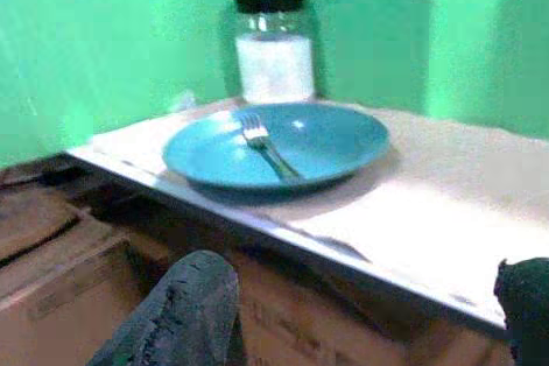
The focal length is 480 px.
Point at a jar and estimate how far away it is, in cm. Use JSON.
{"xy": [272, 35], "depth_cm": 60.8}
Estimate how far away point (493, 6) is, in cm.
49.8
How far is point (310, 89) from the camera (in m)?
0.659
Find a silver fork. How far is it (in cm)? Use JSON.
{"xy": [254, 129], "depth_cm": 53.2}
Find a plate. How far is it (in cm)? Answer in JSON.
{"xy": [329, 141], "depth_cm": 50.7}
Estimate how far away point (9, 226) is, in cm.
76.8
